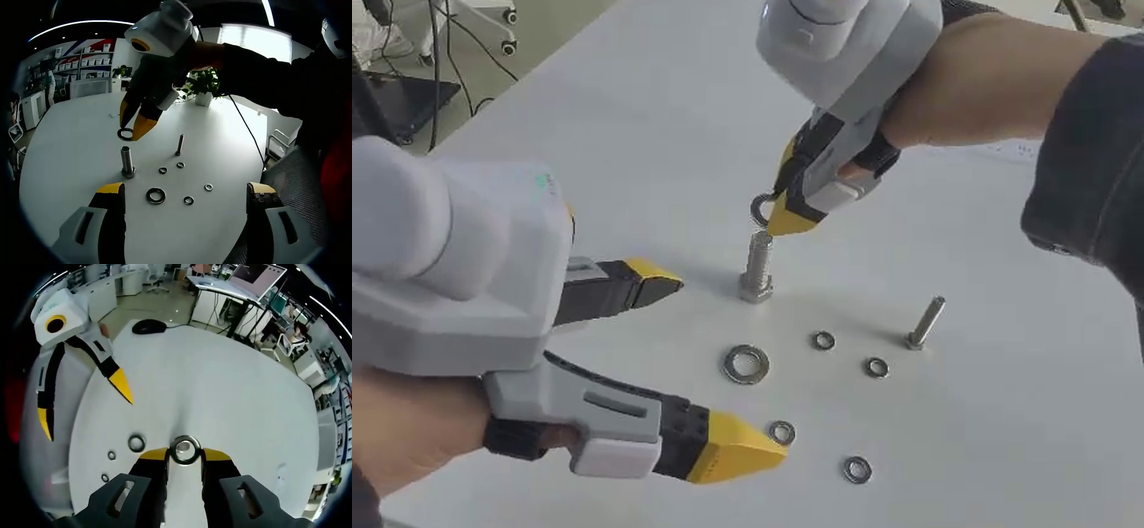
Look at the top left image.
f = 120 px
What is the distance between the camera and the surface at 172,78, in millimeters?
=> About 137 mm
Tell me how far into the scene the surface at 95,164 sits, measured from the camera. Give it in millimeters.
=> About 214 mm
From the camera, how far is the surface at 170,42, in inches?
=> About 4 in
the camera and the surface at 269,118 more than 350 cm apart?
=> No
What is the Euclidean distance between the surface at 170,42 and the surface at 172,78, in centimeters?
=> About 5 cm
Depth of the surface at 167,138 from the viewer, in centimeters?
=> About 38 cm
